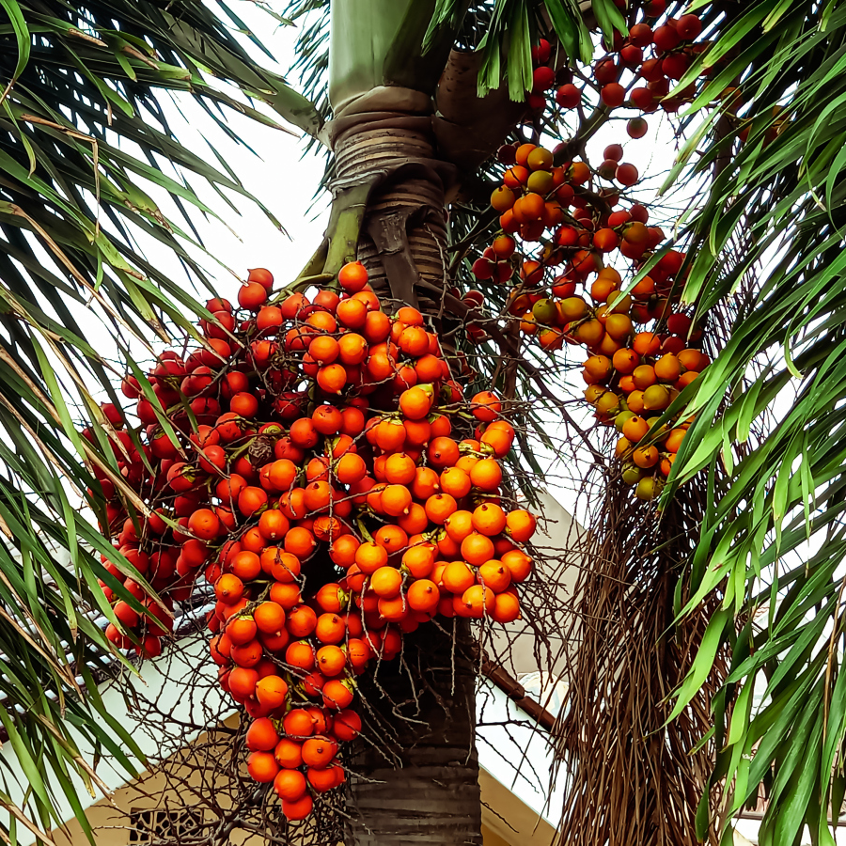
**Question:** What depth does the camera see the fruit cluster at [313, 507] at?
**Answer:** Around 1.53 meters.

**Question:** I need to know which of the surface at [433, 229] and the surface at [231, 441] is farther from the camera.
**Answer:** The surface at [433, 229] is deeper.

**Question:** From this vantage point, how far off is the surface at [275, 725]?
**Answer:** 1.52 meters or so.

